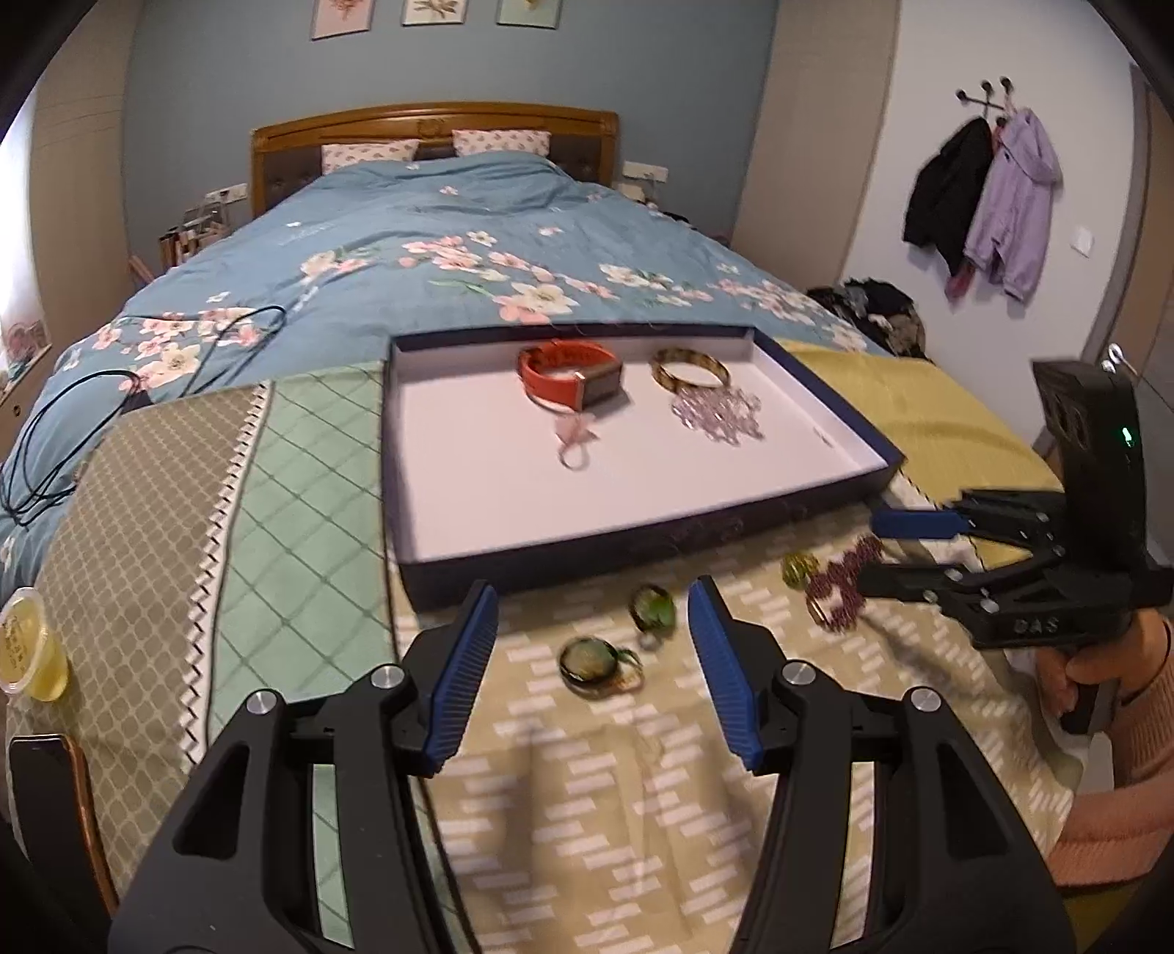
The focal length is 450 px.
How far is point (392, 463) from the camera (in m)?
0.19
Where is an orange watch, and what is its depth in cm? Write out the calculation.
Location: (596, 379)
Edge pixels: (518, 371), (622, 379)
Size in pixels = √((622 − 518)² + (379 − 371)²) = 104 px
Actual size ≈ 6.5 cm
Distance from the camera = focal length × actual size / size in pixels = 450 × 6.5 / 104 = 28.1 cm
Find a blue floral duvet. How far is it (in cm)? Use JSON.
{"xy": [385, 249], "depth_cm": 62.6}
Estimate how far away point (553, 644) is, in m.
0.16
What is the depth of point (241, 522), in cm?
17.2
